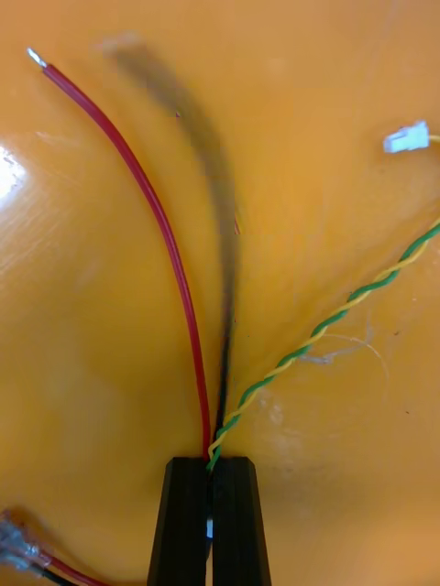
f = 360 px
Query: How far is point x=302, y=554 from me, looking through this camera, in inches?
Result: It's about 4.6 in away.
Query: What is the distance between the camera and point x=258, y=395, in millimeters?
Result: I'd estimate 92 mm.
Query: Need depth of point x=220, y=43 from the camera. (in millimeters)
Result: Around 61 mm.
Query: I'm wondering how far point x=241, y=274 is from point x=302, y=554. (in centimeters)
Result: About 10.0 cm apart.
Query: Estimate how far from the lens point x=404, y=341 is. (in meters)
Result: Looks like 0.084 m.
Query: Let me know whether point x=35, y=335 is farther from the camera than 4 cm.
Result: Yes.
